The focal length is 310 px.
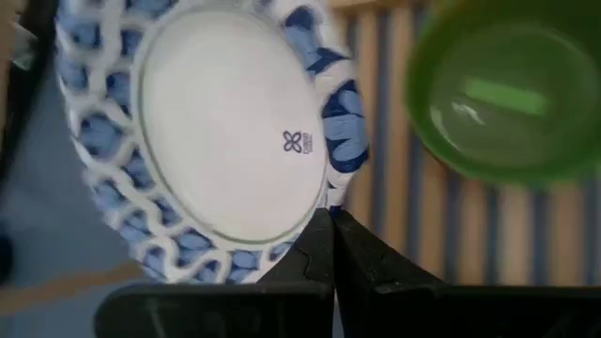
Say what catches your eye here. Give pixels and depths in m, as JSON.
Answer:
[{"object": "green bowl", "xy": [508, 94], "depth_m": 0.212}]

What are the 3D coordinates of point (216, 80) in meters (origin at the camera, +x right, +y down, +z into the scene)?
(-0.041, -0.042, 0.142)

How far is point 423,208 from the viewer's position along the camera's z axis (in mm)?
229

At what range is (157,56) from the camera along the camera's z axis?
14.6 cm

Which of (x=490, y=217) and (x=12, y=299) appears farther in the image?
(x=12, y=299)

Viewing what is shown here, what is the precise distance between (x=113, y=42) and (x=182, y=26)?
35 millimetres

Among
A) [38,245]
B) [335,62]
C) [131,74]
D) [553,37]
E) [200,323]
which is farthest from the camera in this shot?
[38,245]

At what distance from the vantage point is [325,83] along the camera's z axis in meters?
0.115

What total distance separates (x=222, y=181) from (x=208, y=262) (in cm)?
4.1

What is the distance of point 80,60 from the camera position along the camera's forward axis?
5.49 inches

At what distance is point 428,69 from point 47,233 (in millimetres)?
537

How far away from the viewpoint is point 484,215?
0.696ft

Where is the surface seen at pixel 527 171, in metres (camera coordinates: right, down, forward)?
(0.152, 0.001, 0.203)

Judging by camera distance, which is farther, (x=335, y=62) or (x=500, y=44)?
(x=500, y=44)

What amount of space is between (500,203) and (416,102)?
92mm

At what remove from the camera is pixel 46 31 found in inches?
18.04

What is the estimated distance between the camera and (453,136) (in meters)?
0.225

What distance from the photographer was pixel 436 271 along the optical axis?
22.2cm
